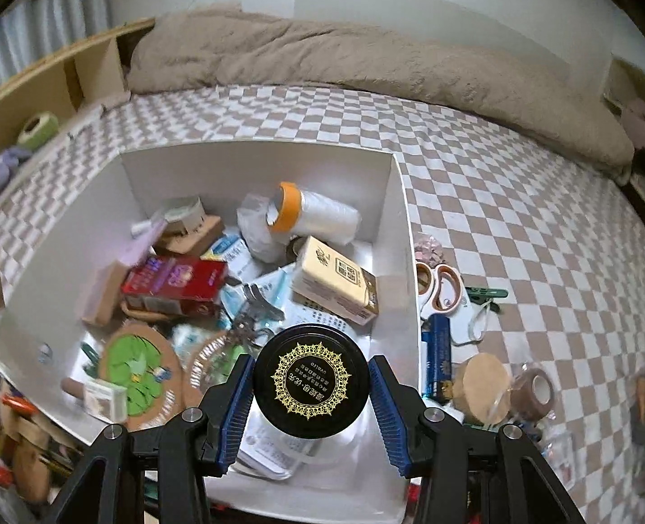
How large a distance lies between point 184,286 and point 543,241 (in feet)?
1.659

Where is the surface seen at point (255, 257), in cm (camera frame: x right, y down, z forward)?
(-6.7, -0.5, 27.4)

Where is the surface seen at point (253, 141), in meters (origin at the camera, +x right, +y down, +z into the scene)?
(-0.062, -0.113, 0.237)

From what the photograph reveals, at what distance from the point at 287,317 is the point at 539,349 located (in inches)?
11.23

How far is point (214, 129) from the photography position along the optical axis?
498 millimetres

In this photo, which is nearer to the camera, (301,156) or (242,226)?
(301,156)

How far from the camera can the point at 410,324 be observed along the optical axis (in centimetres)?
13.5

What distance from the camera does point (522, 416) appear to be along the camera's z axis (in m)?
0.163

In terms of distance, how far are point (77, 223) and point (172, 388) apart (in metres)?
0.197

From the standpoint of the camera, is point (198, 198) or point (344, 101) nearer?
point (198, 198)

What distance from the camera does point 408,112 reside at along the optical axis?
61.9 cm

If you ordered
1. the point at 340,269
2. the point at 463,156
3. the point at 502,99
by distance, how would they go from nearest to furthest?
the point at 340,269, the point at 463,156, the point at 502,99

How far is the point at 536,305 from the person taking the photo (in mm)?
276

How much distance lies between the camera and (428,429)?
0.066 meters

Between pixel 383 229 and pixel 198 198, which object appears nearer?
pixel 383 229

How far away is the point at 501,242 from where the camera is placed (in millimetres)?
342

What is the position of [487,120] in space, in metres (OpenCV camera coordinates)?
(0.507, -0.451, 0.670)

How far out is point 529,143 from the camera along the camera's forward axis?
63.3 centimetres

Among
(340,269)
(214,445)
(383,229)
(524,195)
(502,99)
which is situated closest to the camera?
(214,445)

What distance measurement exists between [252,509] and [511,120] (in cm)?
98.2

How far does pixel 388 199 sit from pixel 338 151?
0.206 feet

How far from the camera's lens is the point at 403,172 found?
42.5 cm

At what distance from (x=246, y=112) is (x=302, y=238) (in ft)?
1.523
